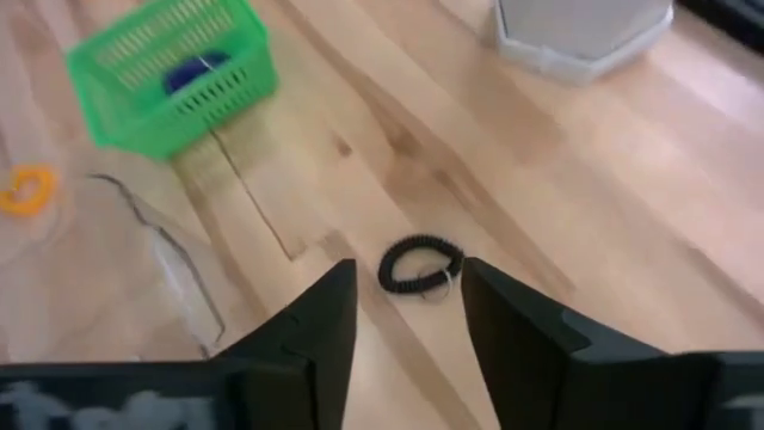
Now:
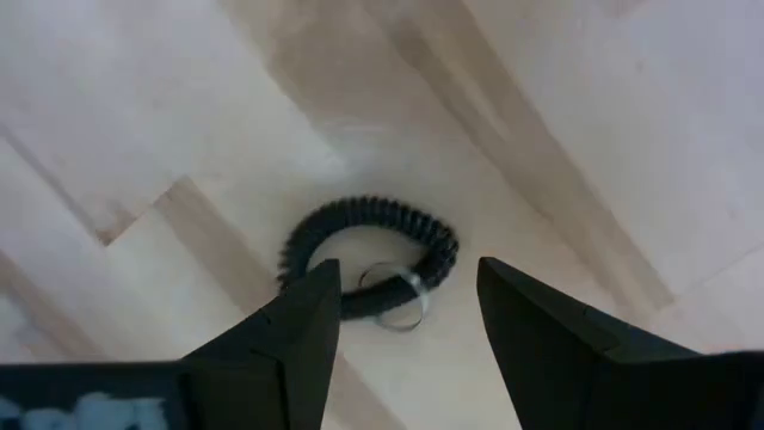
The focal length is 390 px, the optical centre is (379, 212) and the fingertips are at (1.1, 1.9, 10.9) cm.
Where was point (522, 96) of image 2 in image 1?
[490, 196]
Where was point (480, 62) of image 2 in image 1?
[472, 184]
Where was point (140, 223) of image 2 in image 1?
[310, 250]
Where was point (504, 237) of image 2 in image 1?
[483, 252]
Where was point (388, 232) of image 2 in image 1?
[429, 252]
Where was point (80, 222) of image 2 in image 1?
[282, 250]
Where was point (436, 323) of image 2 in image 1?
[454, 298]
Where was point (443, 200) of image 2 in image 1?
[455, 236]
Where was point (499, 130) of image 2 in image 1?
[480, 209]
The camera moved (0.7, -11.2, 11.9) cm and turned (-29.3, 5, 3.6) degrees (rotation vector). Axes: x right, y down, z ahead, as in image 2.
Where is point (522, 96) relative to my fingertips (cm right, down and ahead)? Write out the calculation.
In image 1: (490, 196)
Lens distortion: small
Corrected for the turn = (490, 196) rotated by (29.3, -5, -3.6) degrees = (461, -33)
Disparity in y = -33 - 96 = -129 px
Pixels from centre = -33 - 212 = -245 px
Depth = (focal length * move down - pixels from centre * move ahead) / disparity = (390 * (-11.2) - (-245) * 11.9) / (-129) = (-4368 - (-2915.5)) / (-129) = -1452.5 / (-129) = 11.3 cm
Right of the camera = (x - centre x) * depth / focal length = (522 - 379) * 11.3 / 390 = 4.1 cm
Down from the camera = (y - centre y) * depth / focal length = (96 - 212) * 11.3 / 390 = -3.4 cm
Offset = (right, down, depth) - fingertips = (4.1, -3.4, 11.3) - (1.1, 1.9, 10.9) = (3.0, -5.3, 0.4) cm
Between the fingers? no
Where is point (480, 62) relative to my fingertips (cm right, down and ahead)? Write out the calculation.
In image 1: (472, 184)
Lens distortion: small
Corrected for the turn = (472, 184) rotated by (29.3, -5, -3.6) degrees = (441, -49)
Disparity in y = -49 - 62 = -111 px
Pixels from centre = -49 - 212 = -261 px
Depth = (focal length * move down - pixels from centre * move ahead) / disparity = (390 * (-11.2) - (-261) * 11.9) / (-111) = (-4368 - (-3105.9)) / (-111) = -1262.1 / (-111) = 11.4 cm
Right of the camera = (x - centre x) * depth / focal length = (480 - 379) * 11.4 / 390 = 3.0 cm
Down from the camera = (y - centre y) * depth / focal length = (62 - 212) * 11.4 / 390 = -4.4 cm
Offset = (right, down, depth) - fingertips = (3.0, -4.4, 11.4) - (1.1, 1.9, 10.9) = (1.9, -6.3, 0.5) cm
Between the fingers? no
